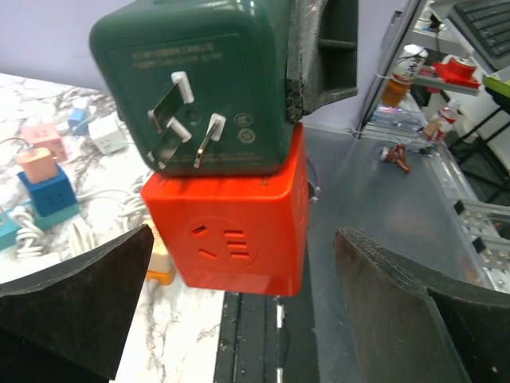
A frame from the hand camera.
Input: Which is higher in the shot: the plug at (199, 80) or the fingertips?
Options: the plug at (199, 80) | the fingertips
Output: the plug at (199, 80)
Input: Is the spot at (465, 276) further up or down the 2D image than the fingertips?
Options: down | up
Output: down
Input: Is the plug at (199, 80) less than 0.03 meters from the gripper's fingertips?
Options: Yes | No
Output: No
